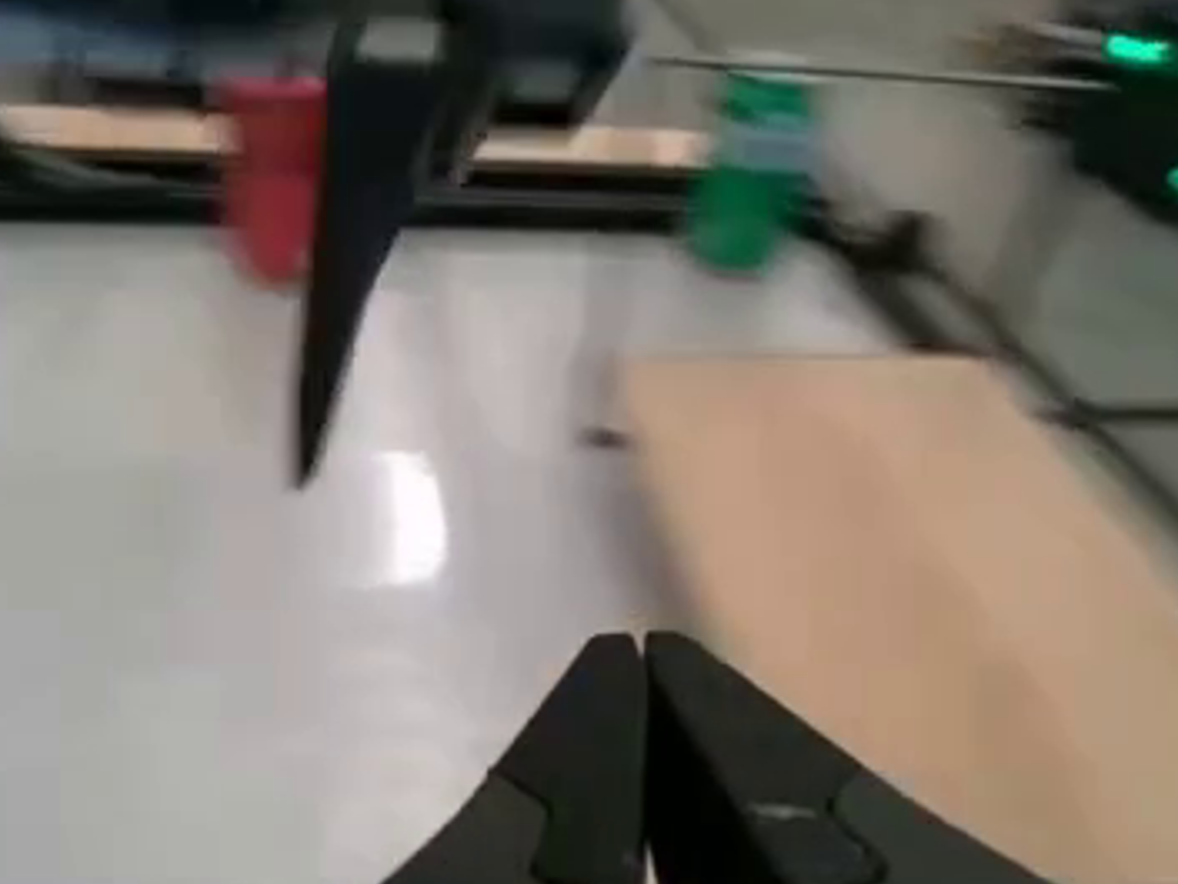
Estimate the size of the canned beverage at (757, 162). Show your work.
Actual size ≈ 12.1 cm
Edges: (730, 268), (783, 65)
Apparent size = √((783 − 730)² + (268 − 65)²) = 210 px
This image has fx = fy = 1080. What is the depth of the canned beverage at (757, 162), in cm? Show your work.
Depth = focal length × actual size / apparent size = 1080 × 12.1 / 210 = 62.2 cm
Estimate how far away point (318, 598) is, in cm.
42.7
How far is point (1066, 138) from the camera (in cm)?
343.2
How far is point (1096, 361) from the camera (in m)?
2.40
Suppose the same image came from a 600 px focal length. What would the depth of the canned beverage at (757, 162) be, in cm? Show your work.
Depth = focal length × actual size / apparent size = 600 × 12.1 / 210 = 34.6 cm
